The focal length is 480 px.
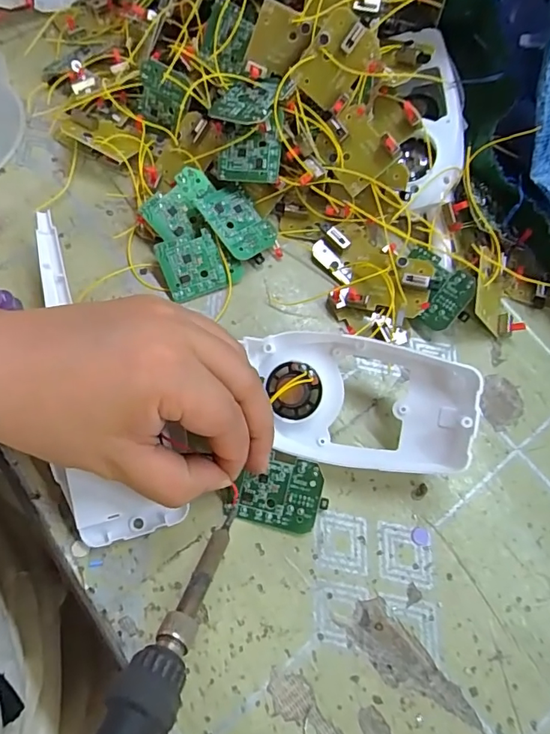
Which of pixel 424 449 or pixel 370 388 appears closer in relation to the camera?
pixel 424 449

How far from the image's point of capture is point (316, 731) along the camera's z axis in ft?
0.636

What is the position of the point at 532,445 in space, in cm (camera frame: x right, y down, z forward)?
(13.1, 4.0, 24.3)

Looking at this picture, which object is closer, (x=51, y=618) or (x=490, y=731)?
(x=490, y=731)

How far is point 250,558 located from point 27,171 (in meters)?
0.263

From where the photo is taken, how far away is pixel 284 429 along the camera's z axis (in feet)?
0.779

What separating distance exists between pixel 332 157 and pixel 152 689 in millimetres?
262

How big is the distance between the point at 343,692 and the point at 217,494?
9.8 centimetres

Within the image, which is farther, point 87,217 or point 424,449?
point 87,217

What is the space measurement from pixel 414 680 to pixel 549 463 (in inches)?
4.78

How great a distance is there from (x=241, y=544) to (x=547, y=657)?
14.1cm

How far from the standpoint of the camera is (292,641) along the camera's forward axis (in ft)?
0.673

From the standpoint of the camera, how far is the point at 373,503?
0.230 meters

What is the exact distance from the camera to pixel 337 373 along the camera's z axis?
0.238 metres

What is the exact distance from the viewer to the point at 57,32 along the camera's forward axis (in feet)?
1.119

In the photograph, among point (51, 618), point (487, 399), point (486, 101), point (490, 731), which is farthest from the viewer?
point (51, 618)

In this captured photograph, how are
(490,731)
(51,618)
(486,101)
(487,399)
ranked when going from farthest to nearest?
(51,618), (486,101), (487,399), (490,731)

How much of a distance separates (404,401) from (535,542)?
9.1 centimetres

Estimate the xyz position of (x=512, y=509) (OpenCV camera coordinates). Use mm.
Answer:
(115, 69, 231)

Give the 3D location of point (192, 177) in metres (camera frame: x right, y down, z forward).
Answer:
(-0.047, -0.107, 0.270)

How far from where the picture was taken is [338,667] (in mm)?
202

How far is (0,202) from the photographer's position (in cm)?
28.4

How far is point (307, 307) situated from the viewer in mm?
267
